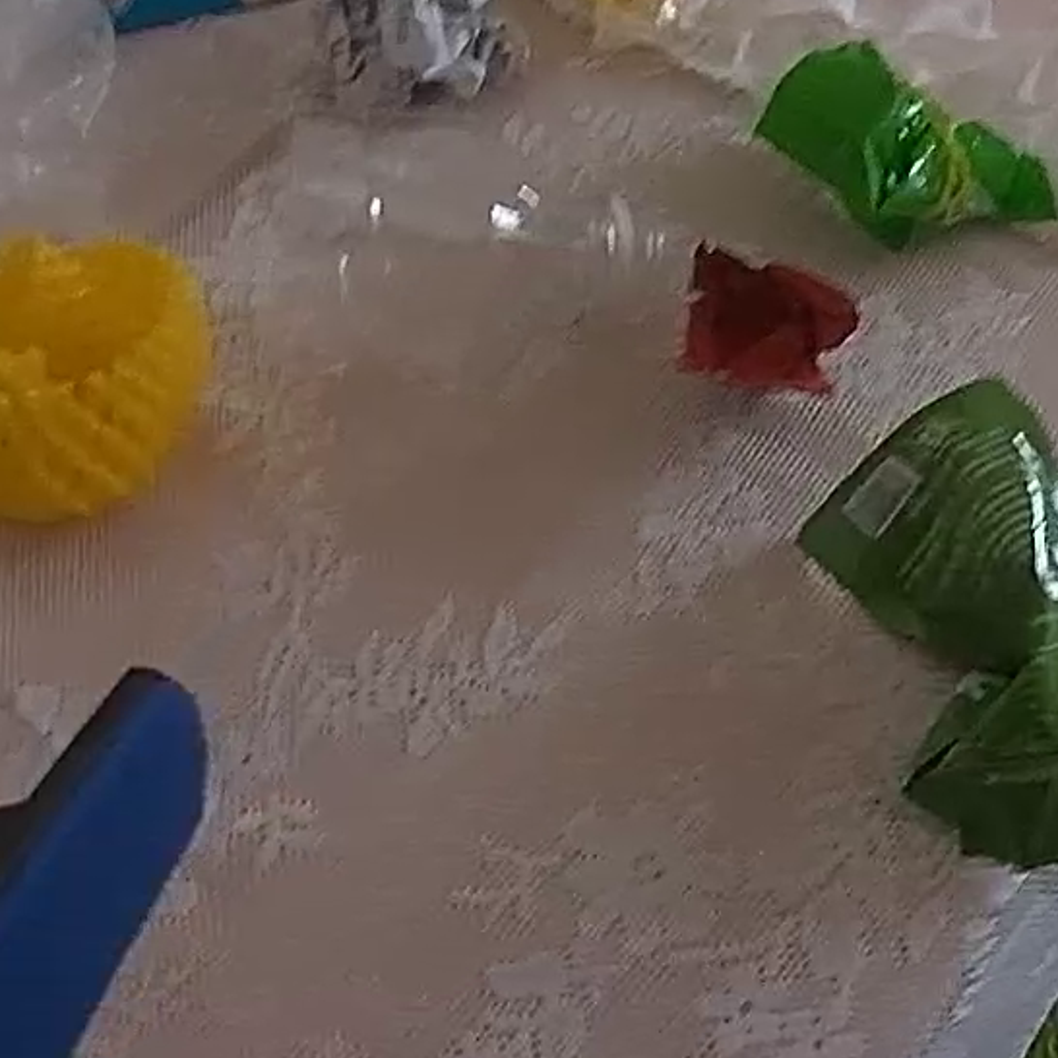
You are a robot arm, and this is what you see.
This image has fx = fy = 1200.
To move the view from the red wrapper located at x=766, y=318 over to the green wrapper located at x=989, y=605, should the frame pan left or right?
right

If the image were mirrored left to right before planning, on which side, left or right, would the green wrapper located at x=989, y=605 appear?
left

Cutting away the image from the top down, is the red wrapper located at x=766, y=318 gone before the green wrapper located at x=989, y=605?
yes

